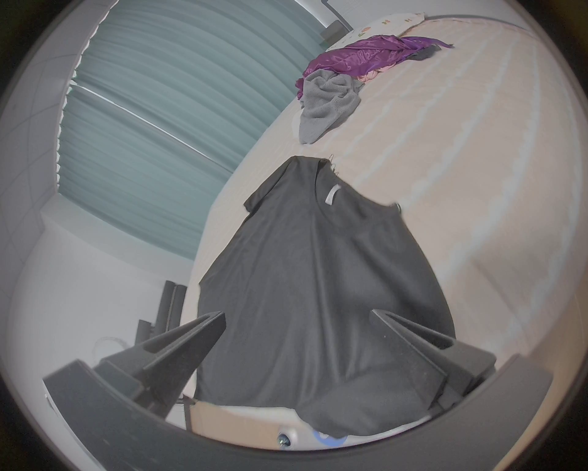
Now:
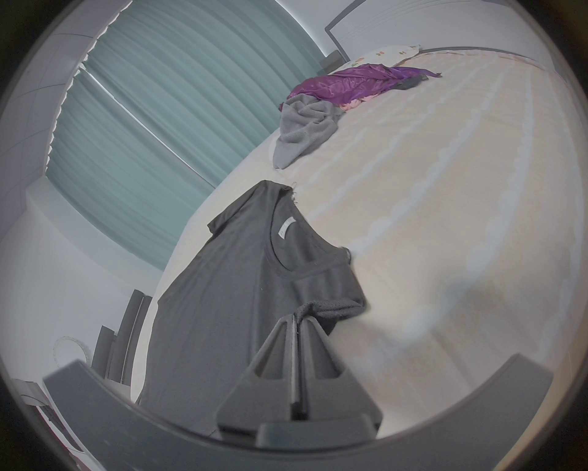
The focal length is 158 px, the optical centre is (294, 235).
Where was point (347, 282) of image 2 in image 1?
[402, 230]
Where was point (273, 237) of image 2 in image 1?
[320, 204]
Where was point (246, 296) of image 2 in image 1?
[306, 258]
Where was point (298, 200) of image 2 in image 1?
[338, 170]
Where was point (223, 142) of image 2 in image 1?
[234, 126]
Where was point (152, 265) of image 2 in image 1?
[180, 255]
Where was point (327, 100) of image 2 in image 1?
[345, 73]
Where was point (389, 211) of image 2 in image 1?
[426, 173]
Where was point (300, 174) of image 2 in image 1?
[334, 147]
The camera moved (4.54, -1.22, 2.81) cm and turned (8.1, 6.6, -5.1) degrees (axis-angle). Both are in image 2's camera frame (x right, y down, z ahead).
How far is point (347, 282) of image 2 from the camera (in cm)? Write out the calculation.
In image 1: (402, 230)
Lens distortion: too large to triangulate
Depth ≈ 11.3 cm
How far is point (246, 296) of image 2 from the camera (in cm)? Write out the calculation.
In image 1: (306, 258)
Lens distortion: small
With the camera's turn undone = (306, 258) rotated by (-8.1, -6.6, 5.1) degrees = (285, 282)
Disparity in x = 285 - 246 = 39 px
Pixels from centre = 285 - 294 = -9 px
Depth = (focal length · move right - pixels from centre · move ahead) / disparity = (158 · 4.54 - (-9) · 2.81) / 39 = (717.32 - (-25.29)) / 39 = 742.61 / 39 = 19.0 cm
